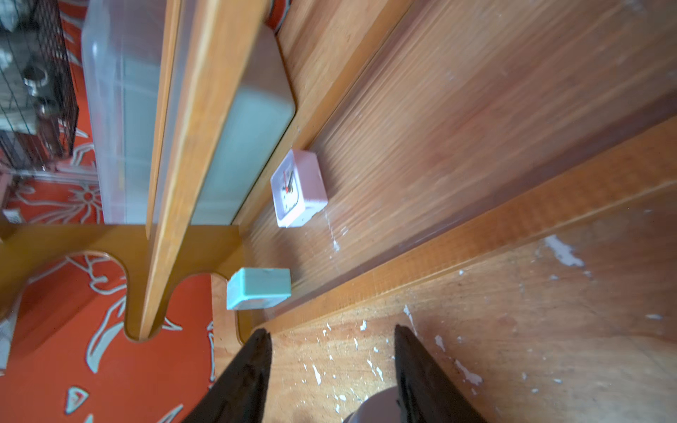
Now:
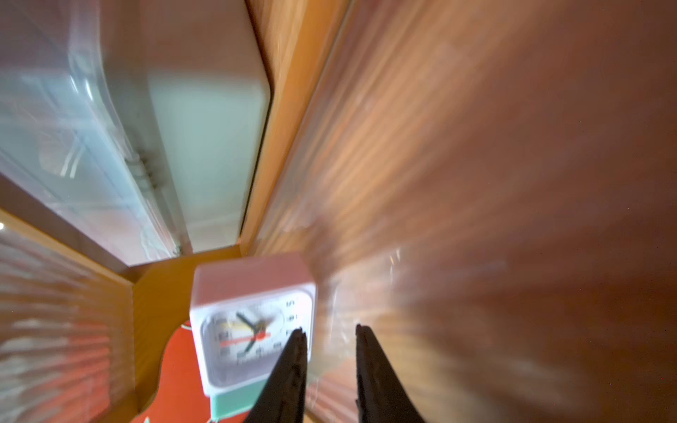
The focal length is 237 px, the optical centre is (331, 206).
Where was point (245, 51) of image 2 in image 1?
[282, 88]
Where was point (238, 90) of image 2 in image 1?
[278, 107]
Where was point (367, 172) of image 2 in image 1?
[355, 148]
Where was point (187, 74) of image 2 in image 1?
[254, 92]
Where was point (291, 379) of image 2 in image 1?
on the gripper
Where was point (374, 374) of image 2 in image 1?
on the gripper
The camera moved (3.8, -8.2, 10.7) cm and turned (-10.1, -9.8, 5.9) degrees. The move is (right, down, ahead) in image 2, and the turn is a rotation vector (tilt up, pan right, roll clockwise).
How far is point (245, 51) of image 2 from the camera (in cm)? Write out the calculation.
Same point in image 1: (282, 88)
Lens distortion: small, but non-square pixels can throw off triangulation
Estimated depth ≈ 19.5 cm
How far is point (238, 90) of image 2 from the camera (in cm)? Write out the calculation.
Same point in image 1: (278, 107)
Lens distortion: small, but non-square pixels can throw off triangulation
Estimated depth ≈ 17.9 cm
